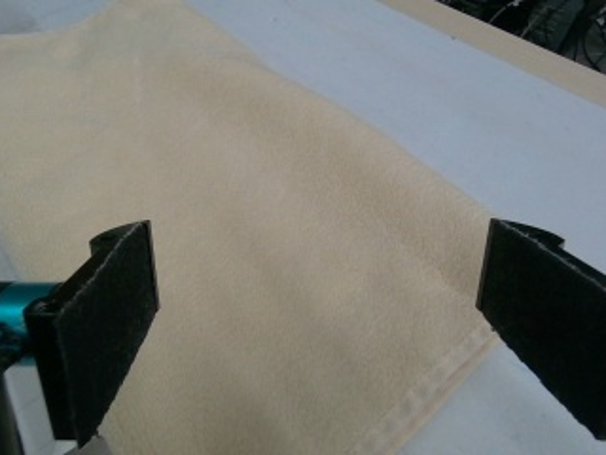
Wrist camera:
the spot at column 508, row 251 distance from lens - 9.4 centimeters.
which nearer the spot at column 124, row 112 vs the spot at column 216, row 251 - The spot at column 216, row 251.
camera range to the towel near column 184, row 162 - 22.3 centimeters.
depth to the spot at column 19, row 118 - 22.6 centimeters.
